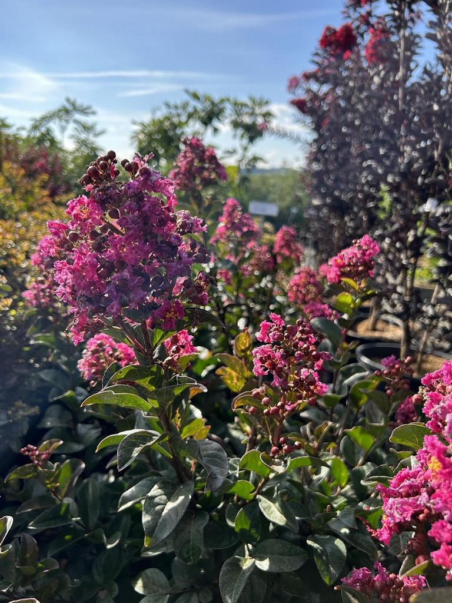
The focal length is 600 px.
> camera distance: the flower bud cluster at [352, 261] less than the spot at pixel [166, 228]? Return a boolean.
False
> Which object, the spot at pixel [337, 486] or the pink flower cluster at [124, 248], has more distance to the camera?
The spot at pixel [337, 486].
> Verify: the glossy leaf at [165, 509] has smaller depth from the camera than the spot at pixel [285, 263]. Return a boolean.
True
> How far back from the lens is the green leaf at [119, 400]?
Approximately 545mm.
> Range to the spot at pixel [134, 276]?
Approximately 505mm.
